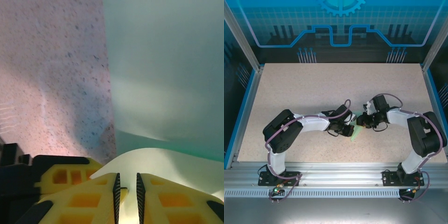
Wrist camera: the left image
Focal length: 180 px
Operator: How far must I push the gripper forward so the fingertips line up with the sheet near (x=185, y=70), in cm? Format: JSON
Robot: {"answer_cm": 2.4}
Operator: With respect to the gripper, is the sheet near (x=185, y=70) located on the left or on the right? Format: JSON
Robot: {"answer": "right"}
